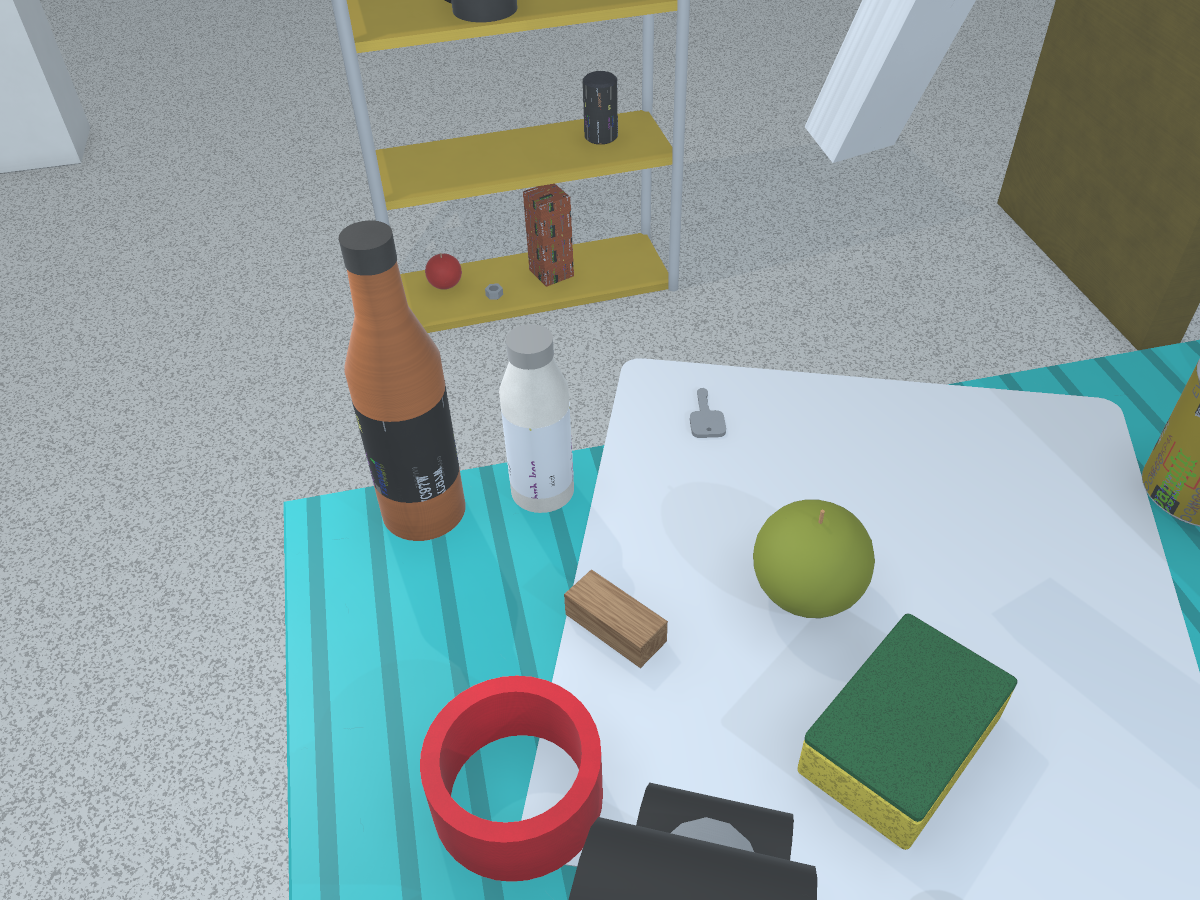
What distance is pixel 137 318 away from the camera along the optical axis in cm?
214.1

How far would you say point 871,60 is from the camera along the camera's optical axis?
1.771 ft

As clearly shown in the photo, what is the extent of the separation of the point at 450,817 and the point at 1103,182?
1964 millimetres

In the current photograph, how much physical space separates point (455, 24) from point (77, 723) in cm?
123.4

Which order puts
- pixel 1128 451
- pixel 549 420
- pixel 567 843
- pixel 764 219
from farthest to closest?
pixel 764 219, pixel 1128 451, pixel 549 420, pixel 567 843

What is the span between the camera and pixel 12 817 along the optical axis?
1.367 m

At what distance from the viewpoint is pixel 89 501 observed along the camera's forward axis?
177.3 centimetres

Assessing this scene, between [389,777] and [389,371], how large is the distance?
237 mm

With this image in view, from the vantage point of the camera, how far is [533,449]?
2.253 feet

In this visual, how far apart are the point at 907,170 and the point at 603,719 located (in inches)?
86.65

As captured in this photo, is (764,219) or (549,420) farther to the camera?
(764,219)

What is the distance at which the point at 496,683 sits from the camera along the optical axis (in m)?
0.576

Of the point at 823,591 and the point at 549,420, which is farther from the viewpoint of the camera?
the point at 549,420

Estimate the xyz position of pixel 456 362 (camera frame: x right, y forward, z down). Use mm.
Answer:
(-284, 2018, -173)

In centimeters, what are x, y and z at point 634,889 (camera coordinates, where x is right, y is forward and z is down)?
(0.9, 27.7, 11.9)

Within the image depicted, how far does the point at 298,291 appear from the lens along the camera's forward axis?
7.208ft

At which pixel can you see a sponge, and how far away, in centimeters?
[905,728], 55.9 centimeters

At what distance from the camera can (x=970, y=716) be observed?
0.564 m
